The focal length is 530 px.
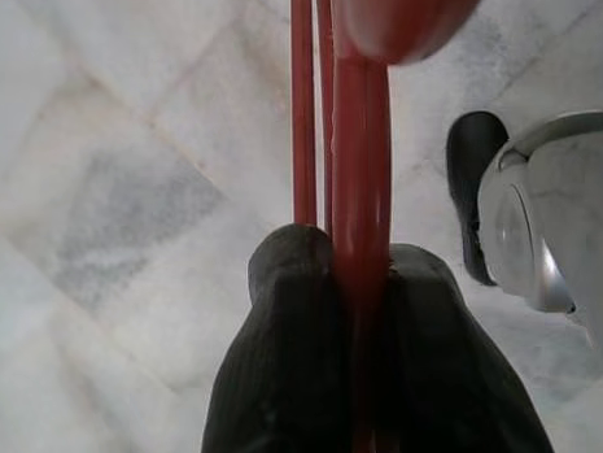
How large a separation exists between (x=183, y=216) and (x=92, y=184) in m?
0.130

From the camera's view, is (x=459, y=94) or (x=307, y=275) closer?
(x=307, y=275)

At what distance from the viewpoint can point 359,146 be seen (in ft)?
0.247

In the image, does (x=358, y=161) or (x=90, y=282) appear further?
(x=90, y=282)

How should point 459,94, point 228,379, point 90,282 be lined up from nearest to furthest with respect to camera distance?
point 228,379 < point 459,94 < point 90,282

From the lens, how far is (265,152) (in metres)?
0.642

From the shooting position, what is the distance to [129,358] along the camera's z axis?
2.403 feet

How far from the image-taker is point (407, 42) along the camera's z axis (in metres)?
0.077

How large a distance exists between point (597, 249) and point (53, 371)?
2.475ft

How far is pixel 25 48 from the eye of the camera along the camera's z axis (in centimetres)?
66.4

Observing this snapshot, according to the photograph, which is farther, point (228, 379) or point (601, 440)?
point (601, 440)

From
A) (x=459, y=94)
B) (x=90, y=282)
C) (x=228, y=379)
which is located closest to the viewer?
(x=228, y=379)

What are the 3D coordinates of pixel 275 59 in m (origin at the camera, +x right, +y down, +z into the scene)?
(-0.031, -0.199, 0.618)

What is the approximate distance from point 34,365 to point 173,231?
0.995ft

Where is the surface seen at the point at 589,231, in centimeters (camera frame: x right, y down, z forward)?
(9.8, 0.2, 17.8)

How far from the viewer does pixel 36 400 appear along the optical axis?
0.776 metres

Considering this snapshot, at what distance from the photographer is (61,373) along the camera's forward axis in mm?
757

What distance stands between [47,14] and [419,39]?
709mm

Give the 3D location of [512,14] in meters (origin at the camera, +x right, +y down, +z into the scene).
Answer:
(0.233, -0.233, 0.568)

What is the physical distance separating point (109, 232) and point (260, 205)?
8.26 inches

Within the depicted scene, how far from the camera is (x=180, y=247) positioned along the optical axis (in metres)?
0.685

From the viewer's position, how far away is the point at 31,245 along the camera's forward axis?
2.368 ft

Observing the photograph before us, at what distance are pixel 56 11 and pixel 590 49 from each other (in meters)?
0.637
